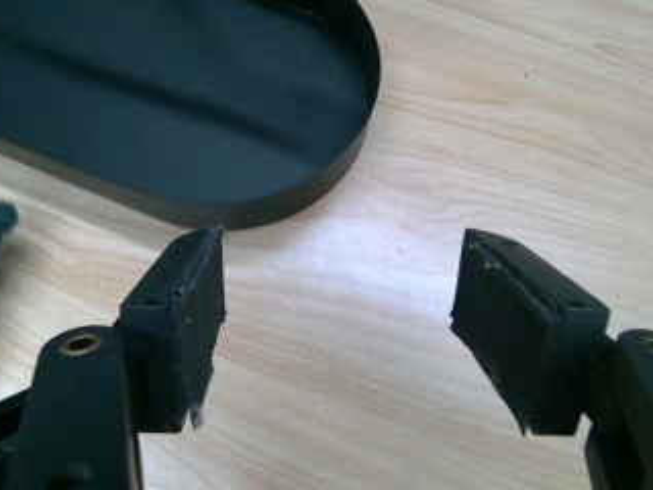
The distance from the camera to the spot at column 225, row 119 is 23 cm.
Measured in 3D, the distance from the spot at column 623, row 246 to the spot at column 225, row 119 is 21 cm.
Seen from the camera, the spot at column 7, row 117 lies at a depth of 22 cm.
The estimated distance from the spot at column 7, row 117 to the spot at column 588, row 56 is 32 cm.
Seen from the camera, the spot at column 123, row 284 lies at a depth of 20 cm.
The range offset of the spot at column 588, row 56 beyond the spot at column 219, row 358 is 8 cm.
